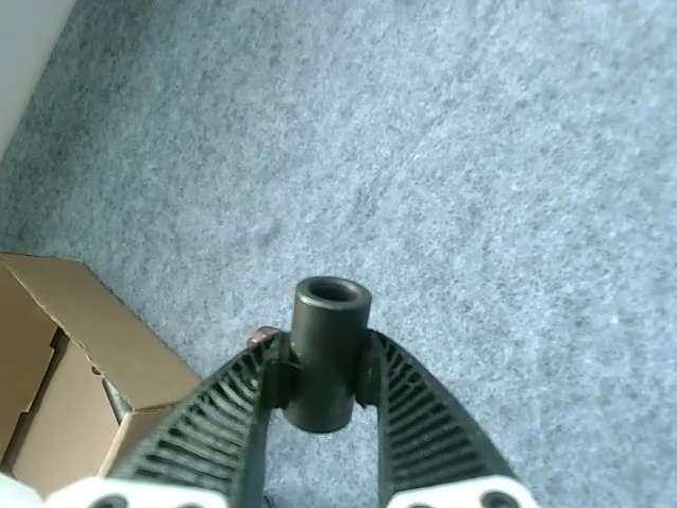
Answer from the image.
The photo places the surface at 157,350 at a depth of 10.2 inches.
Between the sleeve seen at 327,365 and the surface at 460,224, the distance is 4.0 inches.
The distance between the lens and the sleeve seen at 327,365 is 4.5 inches.
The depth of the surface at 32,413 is 12.7 inches.
